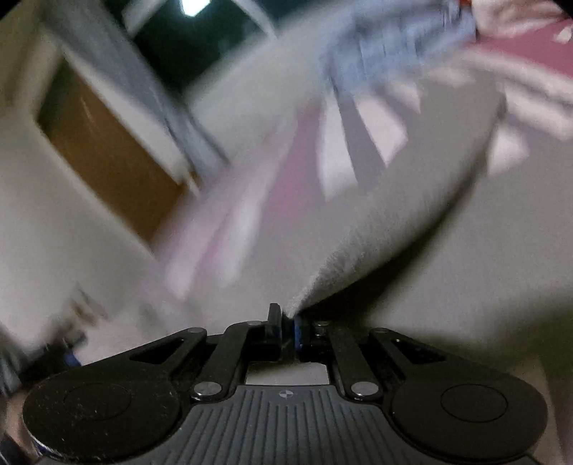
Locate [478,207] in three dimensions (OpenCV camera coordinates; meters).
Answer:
(0.138, -0.029, 0.158)

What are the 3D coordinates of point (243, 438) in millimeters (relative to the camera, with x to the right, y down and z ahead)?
(-9, 37, 41)

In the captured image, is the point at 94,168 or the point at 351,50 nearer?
the point at 351,50

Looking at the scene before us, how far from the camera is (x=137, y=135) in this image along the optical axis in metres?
1.594

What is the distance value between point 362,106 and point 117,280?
2226 millimetres

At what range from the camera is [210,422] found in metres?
0.044

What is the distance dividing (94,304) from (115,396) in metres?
2.260

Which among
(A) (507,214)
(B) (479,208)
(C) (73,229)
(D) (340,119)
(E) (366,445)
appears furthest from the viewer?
(C) (73,229)

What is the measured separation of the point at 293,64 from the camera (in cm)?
129.7

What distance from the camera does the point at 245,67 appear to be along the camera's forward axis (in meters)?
1.338

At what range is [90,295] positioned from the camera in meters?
1.665

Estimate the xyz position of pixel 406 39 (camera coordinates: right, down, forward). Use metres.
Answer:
(0.316, -0.566, 0.505)

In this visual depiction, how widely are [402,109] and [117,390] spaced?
477 millimetres

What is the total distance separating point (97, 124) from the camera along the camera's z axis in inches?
59.55

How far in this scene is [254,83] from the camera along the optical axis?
1.391 meters

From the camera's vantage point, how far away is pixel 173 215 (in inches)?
77.41

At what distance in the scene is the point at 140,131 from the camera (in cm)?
158.0

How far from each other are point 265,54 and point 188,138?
0.713m

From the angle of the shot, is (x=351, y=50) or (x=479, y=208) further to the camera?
(x=351, y=50)

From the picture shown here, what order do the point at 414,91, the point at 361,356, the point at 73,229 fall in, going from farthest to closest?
1. the point at 73,229
2. the point at 414,91
3. the point at 361,356

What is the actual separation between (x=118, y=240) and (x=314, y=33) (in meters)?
2.227

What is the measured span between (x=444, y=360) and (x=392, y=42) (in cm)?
78.4

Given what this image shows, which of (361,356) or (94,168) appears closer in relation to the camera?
(361,356)
